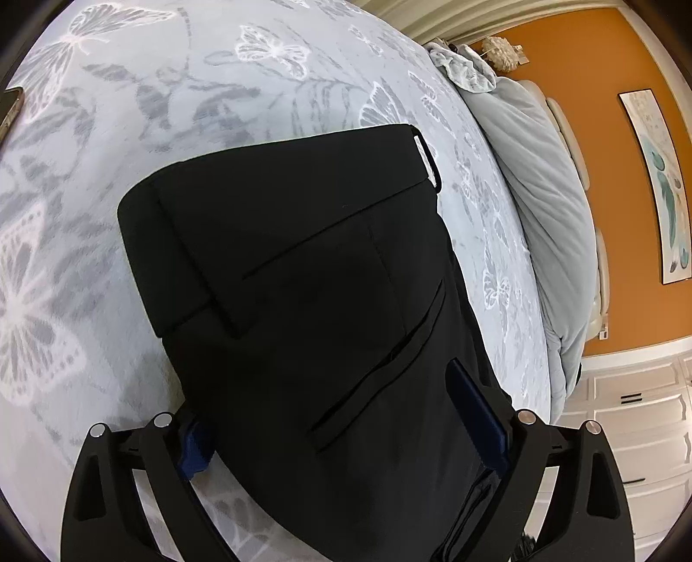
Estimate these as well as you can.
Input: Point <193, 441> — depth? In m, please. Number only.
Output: 0.066
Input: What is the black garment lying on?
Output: The black garment is lying on the butterfly-patterned bedding.
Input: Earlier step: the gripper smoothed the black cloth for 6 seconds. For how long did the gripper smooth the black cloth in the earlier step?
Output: The gripper smoothed the black cloth for 6 seconds.
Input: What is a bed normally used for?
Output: Sleeping or resting
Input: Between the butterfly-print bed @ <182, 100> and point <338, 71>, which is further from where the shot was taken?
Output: point <338, 71>
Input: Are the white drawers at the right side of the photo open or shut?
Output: Shut
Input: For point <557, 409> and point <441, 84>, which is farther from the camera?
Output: point <557, 409>
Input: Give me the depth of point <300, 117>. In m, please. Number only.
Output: 0.142
